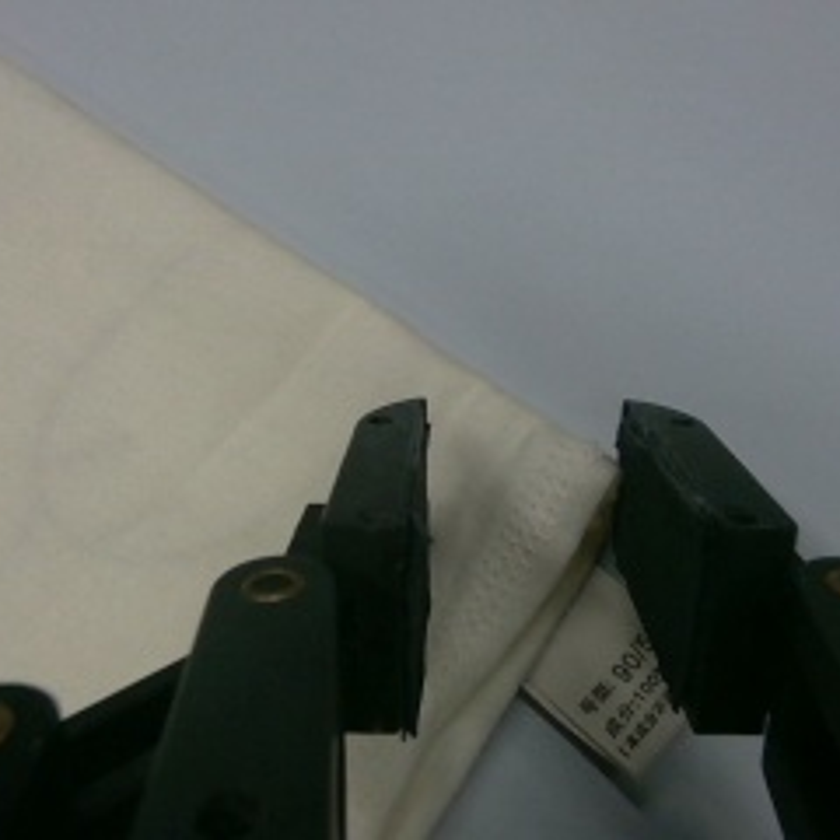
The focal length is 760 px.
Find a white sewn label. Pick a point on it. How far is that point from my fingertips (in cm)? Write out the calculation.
Where the fingertips would meet: at (520, 463), depth: about 11.2 cm
White sewn label: at (600, 691), depth: about 10.4 cm
Ahead = object depth - fingertip depth = 10.4 - 11.2 = -0.8 cm
Right of the fingertips: about 1.0 cm
Down from the fingertips: about 3.1 cm
Distance = sqrt(ahead^2 + right^2 + down^2) = sqrt((-0.8)^2 + 1.0^2 + 3.1^2) = 3.4 cm
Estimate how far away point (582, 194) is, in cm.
14.6
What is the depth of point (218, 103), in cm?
16.4
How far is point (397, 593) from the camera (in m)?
0.07
